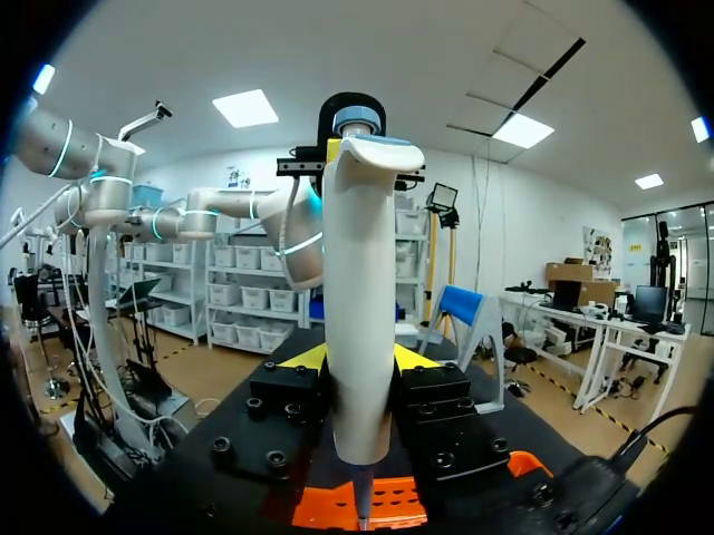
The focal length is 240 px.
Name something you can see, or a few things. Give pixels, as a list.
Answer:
- pipette (359, 290)

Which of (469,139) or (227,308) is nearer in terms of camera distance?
(227,308)

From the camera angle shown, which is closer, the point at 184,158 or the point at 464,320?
the point at 464,320

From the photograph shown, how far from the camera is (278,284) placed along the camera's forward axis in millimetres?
2675

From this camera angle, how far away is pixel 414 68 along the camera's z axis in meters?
1.373

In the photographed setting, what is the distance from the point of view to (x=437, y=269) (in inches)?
107.01

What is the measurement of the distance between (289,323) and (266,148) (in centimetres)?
232.9

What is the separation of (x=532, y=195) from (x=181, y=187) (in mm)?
5435

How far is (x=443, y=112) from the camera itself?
194.2 centimetres

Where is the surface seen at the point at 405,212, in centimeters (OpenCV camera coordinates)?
(42.1, -47.5, 222.6)

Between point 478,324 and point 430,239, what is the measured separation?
1958mm

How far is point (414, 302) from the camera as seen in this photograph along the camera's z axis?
8.791 feet

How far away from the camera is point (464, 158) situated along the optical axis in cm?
278.8

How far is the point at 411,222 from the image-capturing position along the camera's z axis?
7.345 feet

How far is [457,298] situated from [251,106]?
2.518 metres

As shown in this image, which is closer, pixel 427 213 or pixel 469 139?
pixel 427 213

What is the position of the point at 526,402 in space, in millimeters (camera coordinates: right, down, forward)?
(1352, 1170, 1319)

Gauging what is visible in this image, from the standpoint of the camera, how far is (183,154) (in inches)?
103.39
